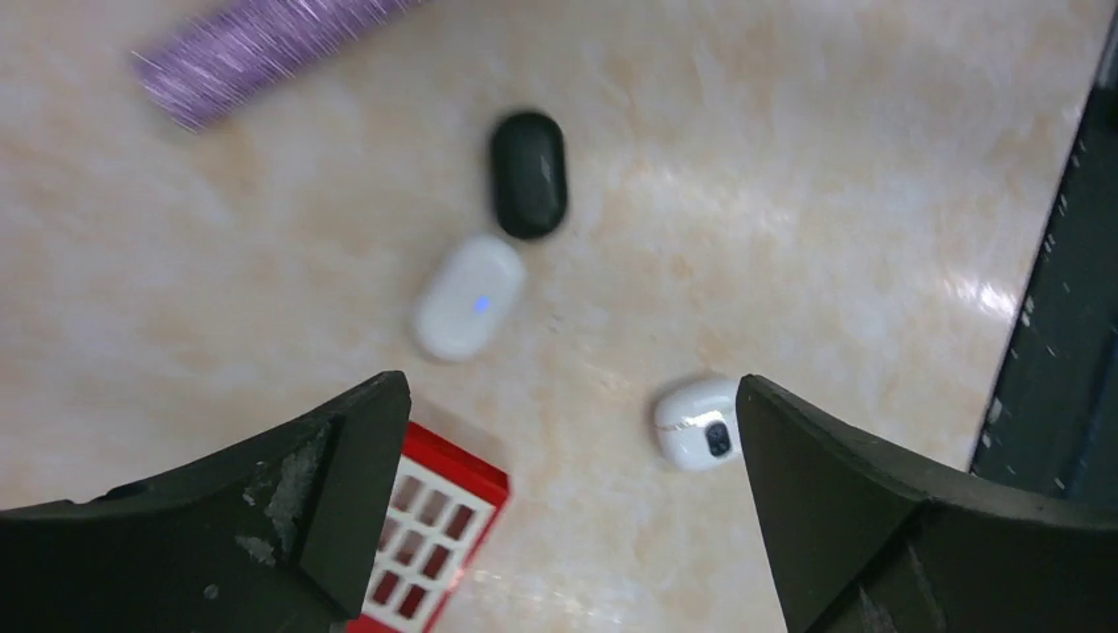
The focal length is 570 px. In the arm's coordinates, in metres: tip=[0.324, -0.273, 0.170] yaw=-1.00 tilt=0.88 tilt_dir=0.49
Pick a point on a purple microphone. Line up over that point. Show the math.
Purple microphone: pixel (239, 49)
Where the gripper would land: (539, 353)
Gap right in the image ≈ -0.138 m
Gap up in the image ≈ 0.139 m
Image right, in the arm's axes = (cos(yaw), sin(yaw)) = (cos(-1.00), sin(-1.00)) = (0.540, -0.841)
Image up, in the arm's axes = (-sin(yaw), cos(yaw)) = (0.841, 0.540)
Move = gap right · image right + gap up · image up = -0.138 · (0.540, -0.841) + 0.139 · (0.841, 0.540) = (0.042, 0.191) m
Goal = tip + move = (0.324, -0.273) + (0.042, 0.191) = (0.366, -0.082) m
Length of the move = √(0.042² + 0.191²) = 0.196 m
Lined up before moving (within 0.02 m)? 0.196 ≥ 0.02, so no
